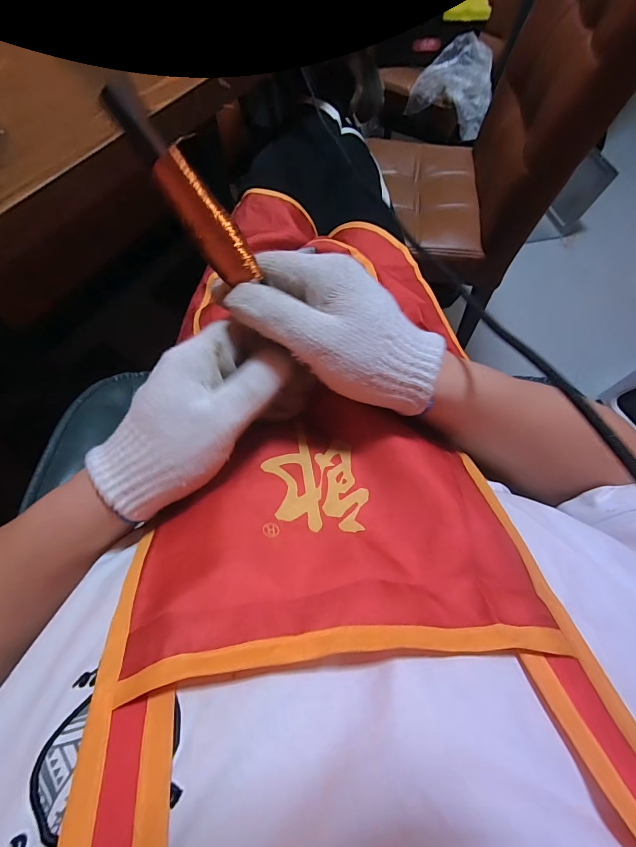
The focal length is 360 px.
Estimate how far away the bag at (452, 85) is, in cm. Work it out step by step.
Opposite edges: (472, 32), (463, 142)
Physical span ≈ 30.8 cm
Span in the image = √((472 - 463)² + (142 - 32)²) = 110 px
Distance = focal length · physical span / span in the image = 360 · 30.8 / 110 = 100.8 cm
